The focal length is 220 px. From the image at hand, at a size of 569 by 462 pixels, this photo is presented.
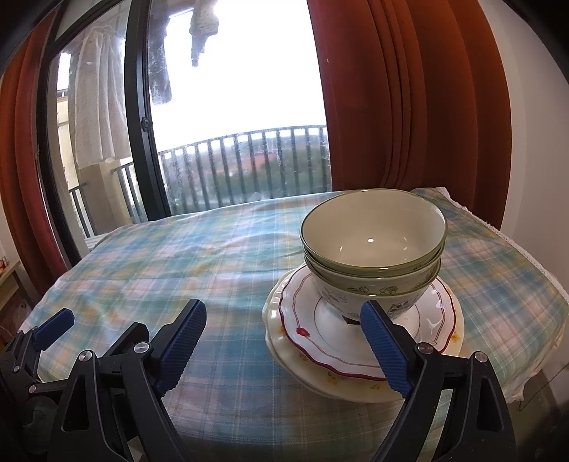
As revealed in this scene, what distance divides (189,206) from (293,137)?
493 mm

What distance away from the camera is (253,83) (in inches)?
23.74

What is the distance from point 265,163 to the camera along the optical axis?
758mm

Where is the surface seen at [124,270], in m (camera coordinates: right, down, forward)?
(-0.338, 0.058, 0.377)

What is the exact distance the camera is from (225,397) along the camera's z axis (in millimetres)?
161

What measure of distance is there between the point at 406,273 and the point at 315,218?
101 millimetres

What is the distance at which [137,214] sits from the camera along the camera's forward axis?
225.2 centimetres

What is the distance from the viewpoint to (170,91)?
597 millimetres

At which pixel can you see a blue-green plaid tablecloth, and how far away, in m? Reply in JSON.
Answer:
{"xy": [185, 256], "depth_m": 0.407}

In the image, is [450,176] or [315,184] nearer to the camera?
[450,176]

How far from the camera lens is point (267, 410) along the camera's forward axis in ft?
0.488

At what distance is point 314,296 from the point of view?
228mm

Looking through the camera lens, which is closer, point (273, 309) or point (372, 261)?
point (372, 261)

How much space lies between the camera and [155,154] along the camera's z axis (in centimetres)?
70.7

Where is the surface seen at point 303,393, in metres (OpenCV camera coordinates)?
(0.018, 0.133, 0.162)

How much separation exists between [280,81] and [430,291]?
0.750 metres

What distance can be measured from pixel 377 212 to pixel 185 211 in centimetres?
82.1

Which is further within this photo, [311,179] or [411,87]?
[311,179]
